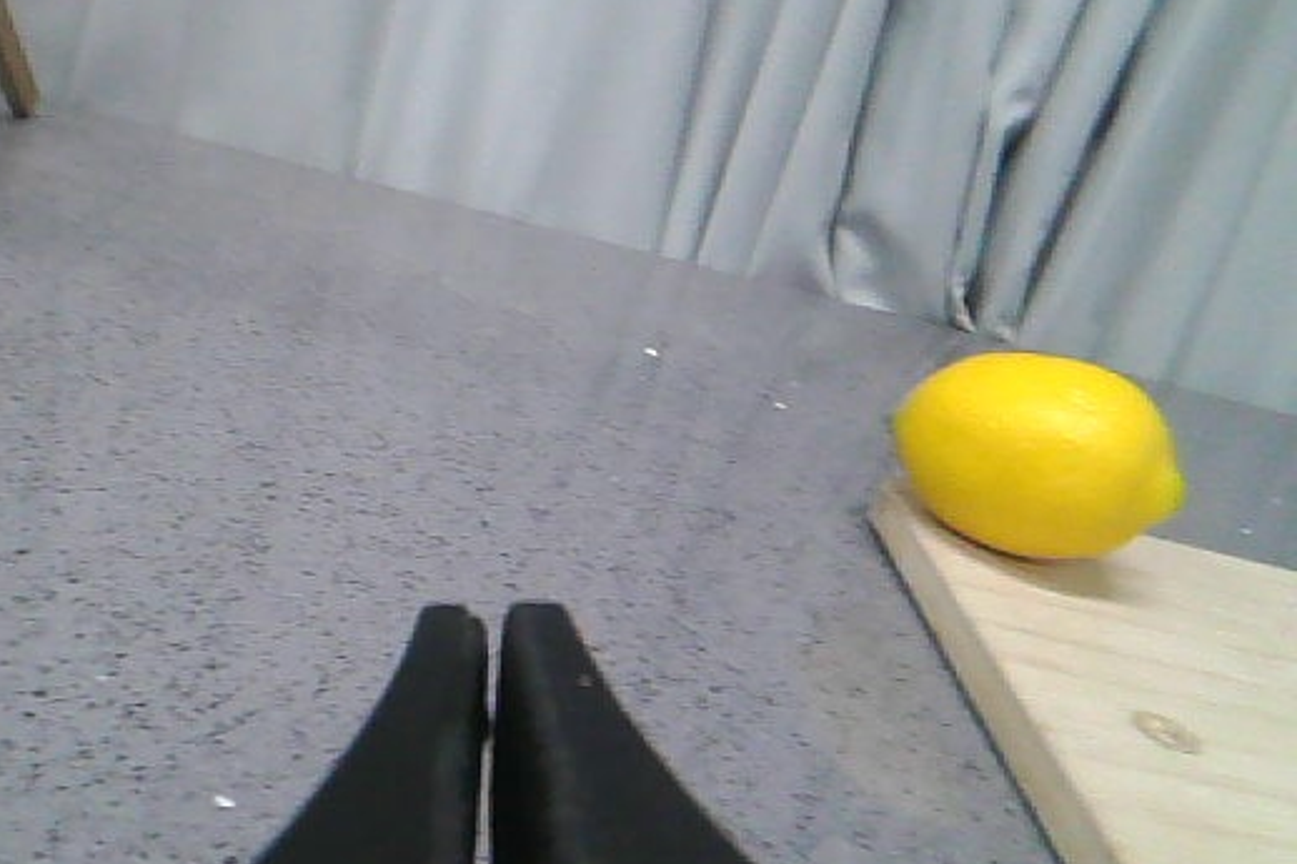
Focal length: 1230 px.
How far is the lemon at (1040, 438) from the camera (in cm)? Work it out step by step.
Physical size ≈ 6.6 cm
Opposite edges: (1040, 354), (1040, 559)
Apparent size = 559 − 354 = 205 px
Distance = focal length × physical size / apparent size = 1230 × 6.6 / 205 = 39.6 cm
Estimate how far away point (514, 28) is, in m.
0.747
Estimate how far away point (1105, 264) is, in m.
0.768
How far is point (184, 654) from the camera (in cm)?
28.7
